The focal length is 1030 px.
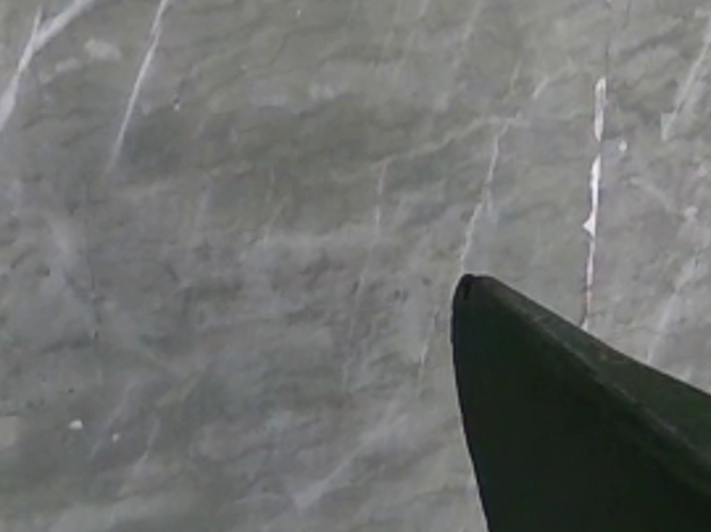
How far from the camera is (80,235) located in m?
0.261

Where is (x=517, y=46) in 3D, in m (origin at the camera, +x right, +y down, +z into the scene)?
(0.045, -0.062, 0.294)

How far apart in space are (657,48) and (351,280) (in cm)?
11.3

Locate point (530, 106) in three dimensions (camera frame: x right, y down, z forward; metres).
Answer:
(0.049, -0.046, 0.300)

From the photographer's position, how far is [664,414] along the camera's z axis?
99mm

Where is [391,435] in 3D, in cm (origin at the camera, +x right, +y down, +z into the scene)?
(0.9, 4.8, 30.5)

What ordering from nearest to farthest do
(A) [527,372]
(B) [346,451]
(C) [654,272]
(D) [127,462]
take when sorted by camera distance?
(A) [527,372] → (D) [127,462] → (B) [346,451] → (C) [654,272]

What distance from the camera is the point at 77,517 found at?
0.276 m

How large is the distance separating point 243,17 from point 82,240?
0.072 metres

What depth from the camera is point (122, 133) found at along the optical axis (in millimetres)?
259

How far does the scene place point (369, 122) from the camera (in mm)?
283

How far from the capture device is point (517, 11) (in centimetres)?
29.2

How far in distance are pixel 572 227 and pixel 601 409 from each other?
21.7cm

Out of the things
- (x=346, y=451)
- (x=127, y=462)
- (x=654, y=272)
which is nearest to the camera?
(x=127, y=462)

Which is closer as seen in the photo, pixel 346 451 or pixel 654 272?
pixel 346 451

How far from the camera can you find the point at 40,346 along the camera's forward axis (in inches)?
10.35

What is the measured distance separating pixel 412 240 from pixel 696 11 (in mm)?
109

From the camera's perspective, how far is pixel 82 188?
25.8cm

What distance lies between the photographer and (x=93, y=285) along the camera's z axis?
0.868ft

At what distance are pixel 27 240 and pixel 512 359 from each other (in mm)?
166

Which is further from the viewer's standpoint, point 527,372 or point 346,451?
point 346,451

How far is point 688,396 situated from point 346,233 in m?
0.186
